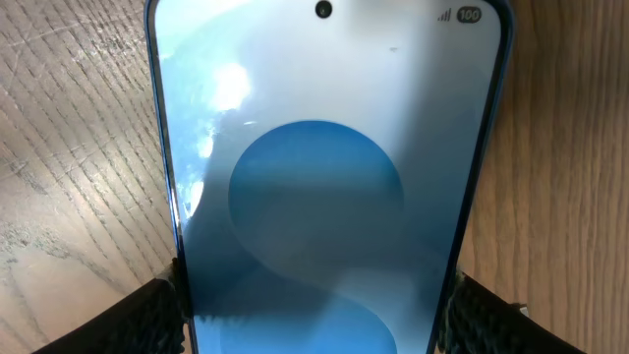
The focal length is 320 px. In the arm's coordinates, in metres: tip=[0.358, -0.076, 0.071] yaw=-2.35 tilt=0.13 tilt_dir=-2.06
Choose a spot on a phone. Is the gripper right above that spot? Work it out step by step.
Phone: pixel (329, 177)
Going straight down, the gripper lands at: (313, 290)
Gap right in the picture ≈ 0.004 m
Gap up in the picture ≈ 0.036 m
Picture right, in the arm's axes = (cos(yaw), sin(yaw)) = (cos(-2.35), sin(-2.35)) = (-0.703, -0.711)
Picture up, in the arm's axes = (-sin(yaw), cos(yaw)) = (0.711, -0.703)
Move = gap right × picture right + gap up × picture up = 0.004 × (-0.703, -0.711) + 0.036 × (0.711, -0.703) = (0.023, -0.028) m
Target = tip + move = (0.358, -0.076) + (0.023, -0.028) = (0.381, -0.104) m
Distance to move = √(0.023² + (-0.028)²) = 0.036 m
Lined up (within 0.02 m)? 0.036 ≥ 0.02, so no
